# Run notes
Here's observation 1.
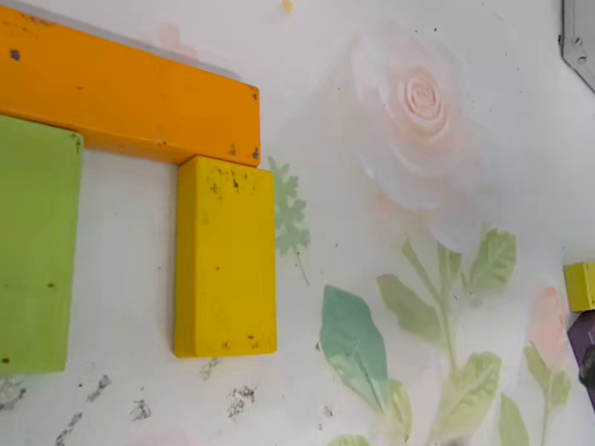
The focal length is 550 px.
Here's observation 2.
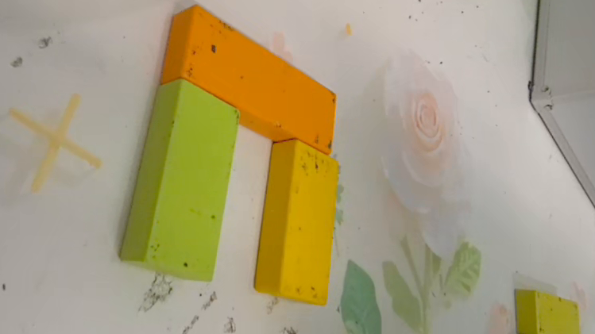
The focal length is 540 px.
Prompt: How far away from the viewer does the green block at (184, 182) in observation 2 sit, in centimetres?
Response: About 18.2 centimetres.

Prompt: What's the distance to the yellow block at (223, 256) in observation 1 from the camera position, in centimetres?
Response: About 17.4 centimetres.

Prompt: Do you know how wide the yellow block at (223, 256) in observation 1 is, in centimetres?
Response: Probably around 3.2 centimetres.

